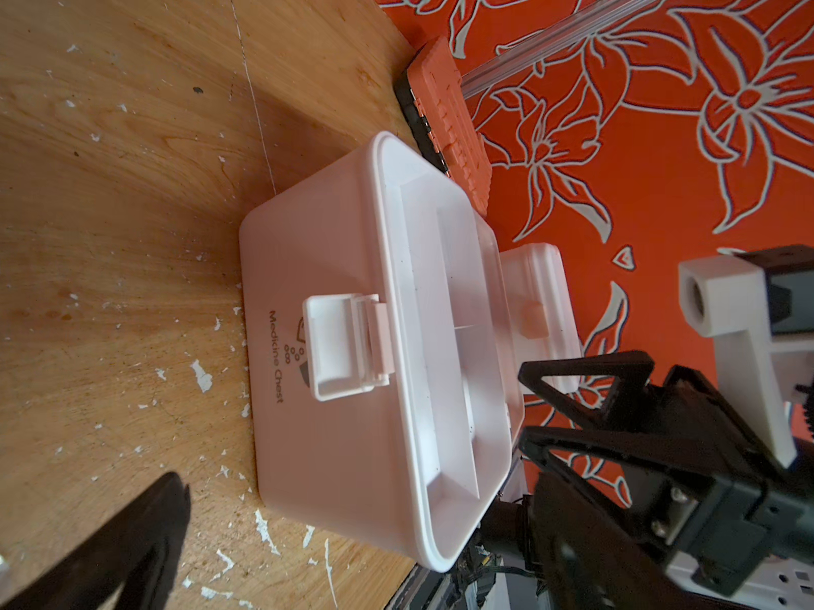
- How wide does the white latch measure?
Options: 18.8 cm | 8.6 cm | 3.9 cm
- 3.9 cm
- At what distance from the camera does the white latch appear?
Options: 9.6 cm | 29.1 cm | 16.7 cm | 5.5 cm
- 16.7 cm
